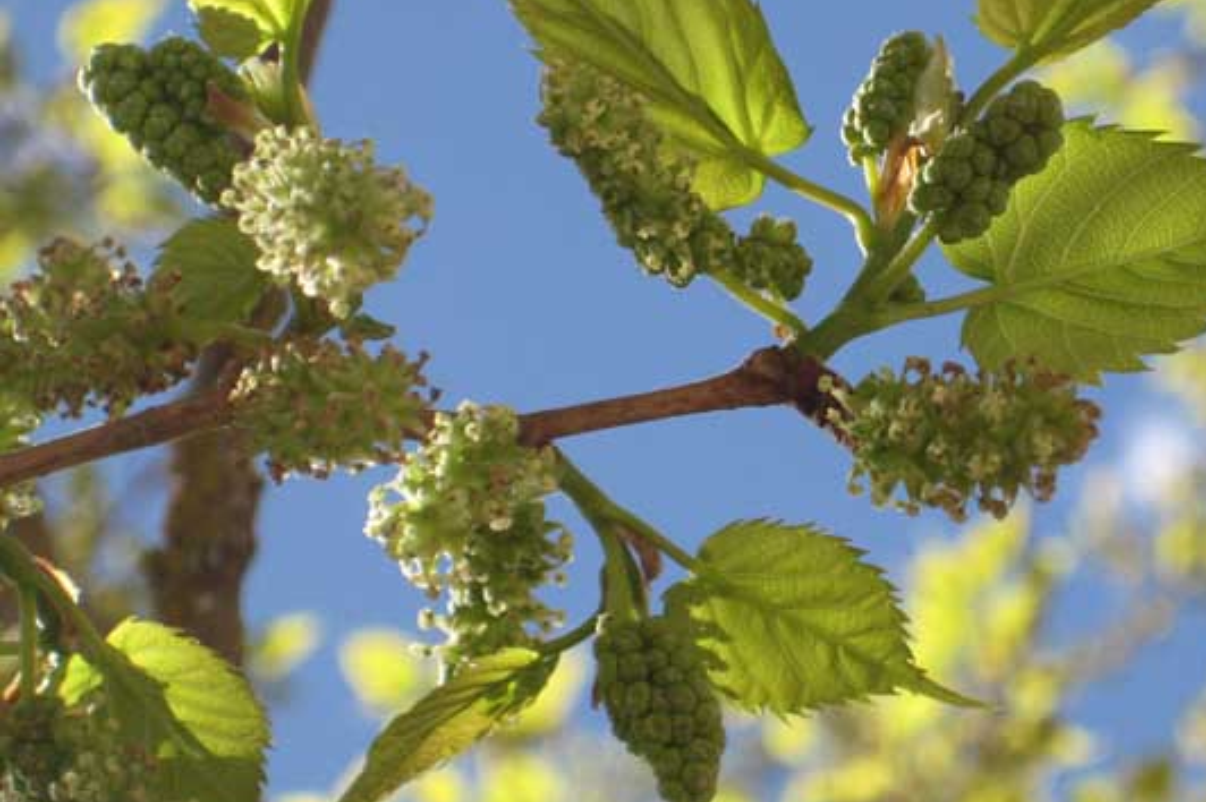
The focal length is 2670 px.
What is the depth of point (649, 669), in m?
0.25
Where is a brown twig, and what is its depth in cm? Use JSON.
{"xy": [697, 397], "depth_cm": 25.3}
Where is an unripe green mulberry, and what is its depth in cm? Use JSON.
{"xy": [474, 531], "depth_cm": 24.8}
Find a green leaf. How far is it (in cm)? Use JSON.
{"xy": [1130, 248], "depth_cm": 26.0}
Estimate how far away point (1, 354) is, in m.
0.25
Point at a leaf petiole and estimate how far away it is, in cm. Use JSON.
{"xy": [812, 193], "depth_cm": 26.9}
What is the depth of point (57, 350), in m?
0.25
